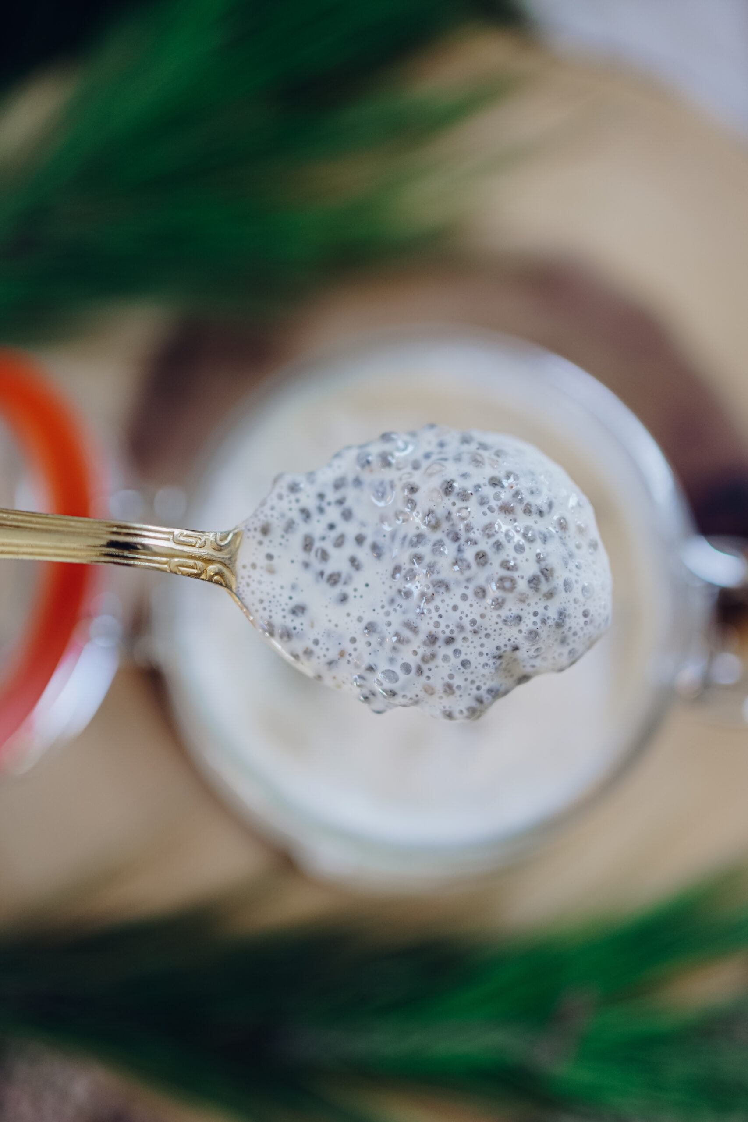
How far away from the viewer does the glass jar at column 412, row 758 sit?
About 24.8 cm.
How far away from the viewer does the glass jar mouth at column 673, row 640 sit?
About 24.8 cm.
Estimate depth: point column 580, row 680.
About 24.7 cm.
Which has the larger distance to the camera, point column 300, row 553 or point column 379, row 910?
Point column 379, row 910.
depth from camera for point column 246, row 55
About 26.4 cm.
Can you estimate how far the glass jar mouth at column 673, row 640 is from the glass jar at column 412, row 758?
About 4.7 cm.
Measure point column 246, row 55 to point column 300, row 553, straight line.
About 11.3 cm.
